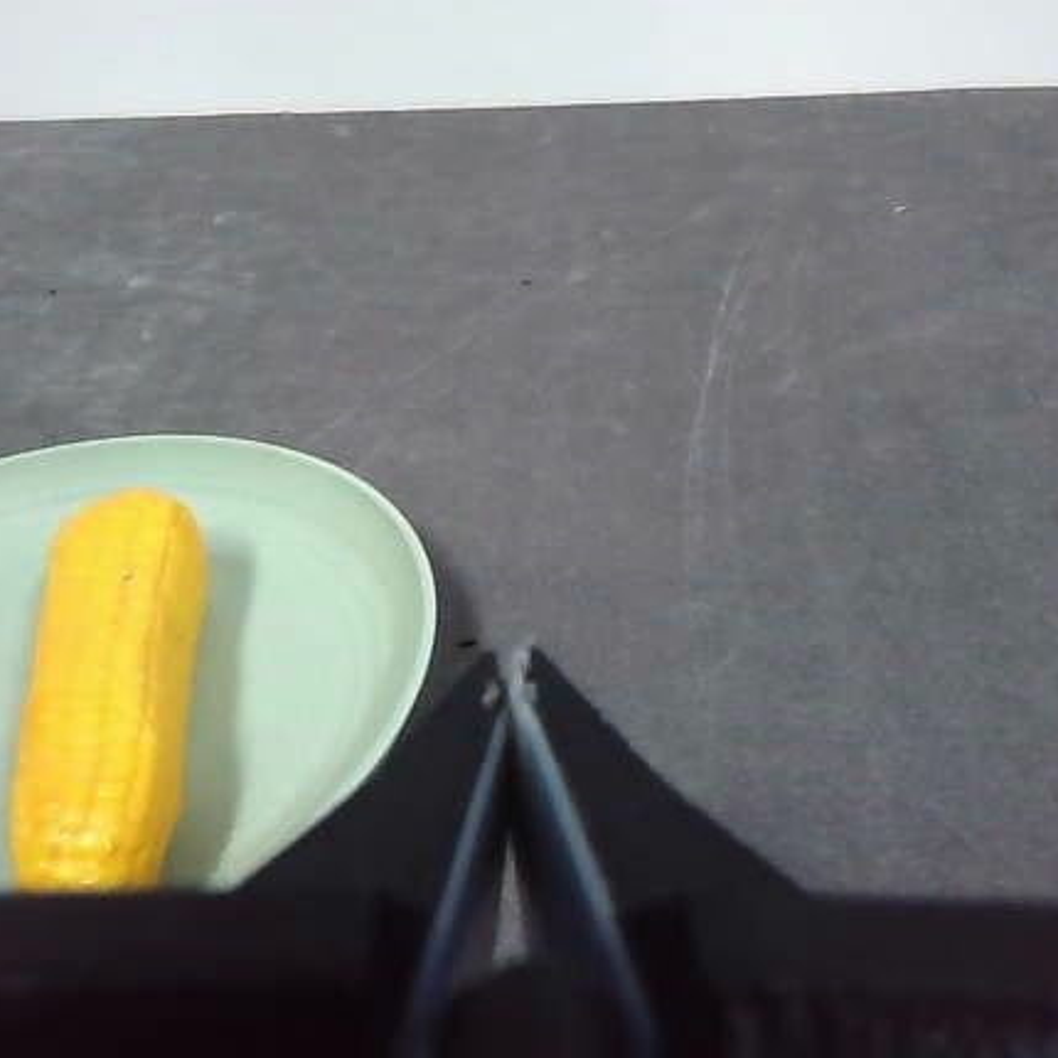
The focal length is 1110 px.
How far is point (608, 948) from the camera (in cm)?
7.8
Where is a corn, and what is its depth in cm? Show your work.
Location: (102, 761)
Endpoints: (33, 682), (187, 701)
Apparent span = sqrt((187 - 33)^2 + (701 - 682)^2) = 155 px
Physical span ≈ 3.5 cm
Depth = focal length * physical span / apparent span = 1110 * 3.5 / 155 = 25.1 cm
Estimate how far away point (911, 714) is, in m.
0.286
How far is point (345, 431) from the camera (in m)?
0.418
